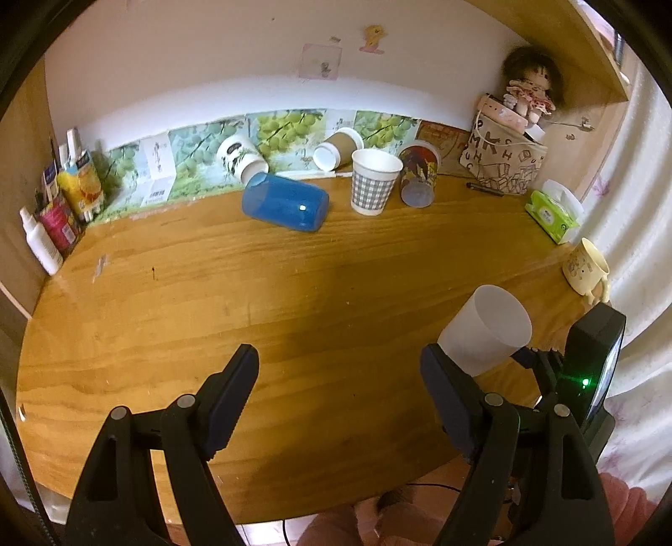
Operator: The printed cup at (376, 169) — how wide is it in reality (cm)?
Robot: 5.8 cm
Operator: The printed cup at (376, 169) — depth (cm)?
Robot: 30.4 cm
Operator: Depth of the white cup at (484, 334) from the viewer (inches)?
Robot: 6.7 in
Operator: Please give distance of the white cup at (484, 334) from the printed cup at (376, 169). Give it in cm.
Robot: 23.4 cm
